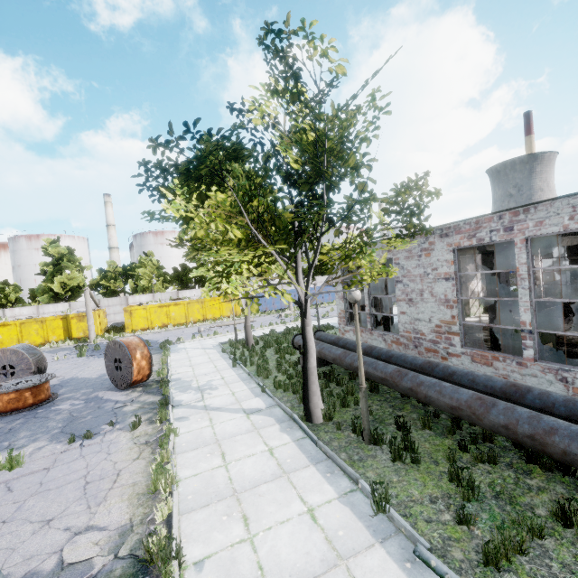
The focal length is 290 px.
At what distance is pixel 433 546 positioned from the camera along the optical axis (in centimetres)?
395

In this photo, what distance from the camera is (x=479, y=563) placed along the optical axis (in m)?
3.68

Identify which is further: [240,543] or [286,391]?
[286,391]

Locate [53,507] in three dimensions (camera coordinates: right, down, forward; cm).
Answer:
(-446, 413, 547)

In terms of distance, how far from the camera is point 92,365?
16.8 metres

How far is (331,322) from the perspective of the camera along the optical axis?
23.0 m

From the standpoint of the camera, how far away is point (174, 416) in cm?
884

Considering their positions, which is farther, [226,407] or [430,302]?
[430,302]

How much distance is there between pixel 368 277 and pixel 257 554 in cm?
566

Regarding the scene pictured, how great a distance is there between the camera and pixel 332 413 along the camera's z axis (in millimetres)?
7617

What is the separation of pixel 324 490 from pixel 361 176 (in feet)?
19.0

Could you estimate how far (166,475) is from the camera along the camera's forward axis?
5461 millimetres

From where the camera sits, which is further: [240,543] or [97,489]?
[97,489]

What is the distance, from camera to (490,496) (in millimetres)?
4691

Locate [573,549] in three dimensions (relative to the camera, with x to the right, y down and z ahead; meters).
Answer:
(3.66, 3.36, 3.73)

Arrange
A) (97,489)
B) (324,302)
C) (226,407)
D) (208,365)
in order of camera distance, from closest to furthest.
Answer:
1. (97,489)
2. (226,407)
3. (208,365)
4. (324,302)

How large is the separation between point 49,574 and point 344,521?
14.2ft

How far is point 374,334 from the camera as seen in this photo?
42.2 ft

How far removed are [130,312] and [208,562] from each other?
28.9 meters

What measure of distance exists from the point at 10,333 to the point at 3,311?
8169mm

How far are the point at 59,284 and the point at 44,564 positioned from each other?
120ft

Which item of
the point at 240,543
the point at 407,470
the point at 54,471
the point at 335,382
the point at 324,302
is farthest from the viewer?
the point at 324,302

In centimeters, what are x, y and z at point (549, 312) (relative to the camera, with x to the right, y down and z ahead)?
(750, 69, 832)
